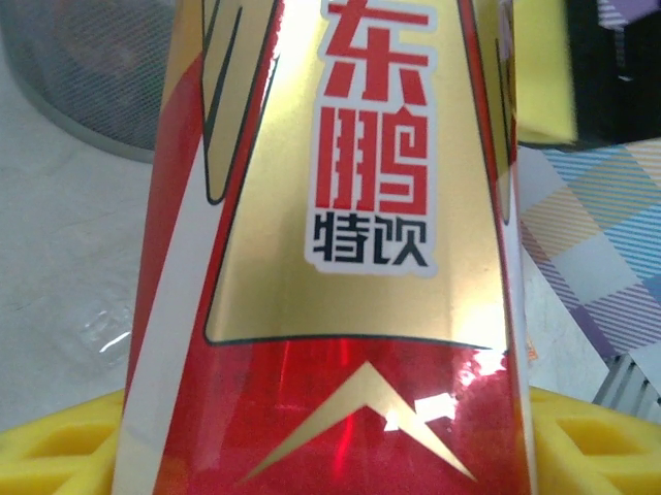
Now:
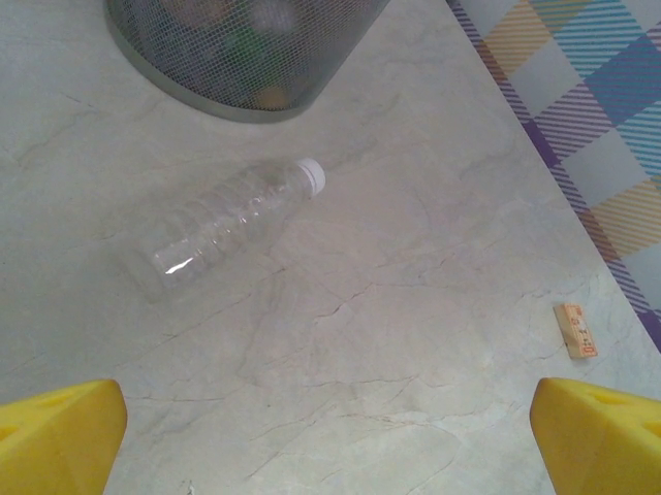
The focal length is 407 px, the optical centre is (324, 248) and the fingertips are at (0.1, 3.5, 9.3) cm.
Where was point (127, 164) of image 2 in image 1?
[42, 222]
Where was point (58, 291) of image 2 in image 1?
out of view
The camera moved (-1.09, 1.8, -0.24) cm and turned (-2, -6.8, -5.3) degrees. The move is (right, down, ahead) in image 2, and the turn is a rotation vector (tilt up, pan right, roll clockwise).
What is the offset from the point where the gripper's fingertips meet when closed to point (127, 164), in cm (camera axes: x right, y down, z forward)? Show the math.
In image 1: (42, 222)
Lens distortion: small
With the camera's turn undone = (42, 222) rotated by (2, 6.8, 5.3) degrees = (111, 188)
Disparity in y = 188 − 164 = 24 px
Pixels from centre = 188 − 248 = -60 px
Depth = (focal length × move down − pixels from centre × move ahead) ÷ disparity = (407 × 1.8 − (-60) × (-0.24)) ÷ 24 = (732.6 − 14.4) ÷ 24 = 718.2 ÷ 24 = 29.9 cm
Right of the camera ≈ -14.7 cm
Down from the camera ≈ -6.3 cm
From the fingertips = (right, down, depth) − fingertips = (-14.7, -6.3, 29.9) − (0.1, 3.5, 9.3) = (-14.8, -9.8, 20.6) cm
Would the fingertips close on that exact spot? no
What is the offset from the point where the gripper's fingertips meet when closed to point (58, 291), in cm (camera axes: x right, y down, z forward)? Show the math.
In image 1: out of view, so can't triangulate
Depth by eye ≈ 24.2 cm
Right of the camera ≈ -16.0 cm
Down from the camera ≈ 2.6 cm
From the fingertips = (right, down, depth) − fingertips = (-16.0, 2.6, 24.2) − (0.1, 3.5, 9.3) = (-16.1, -0.9, 14.9) cm
Would the fingertips close on that exact spot? no
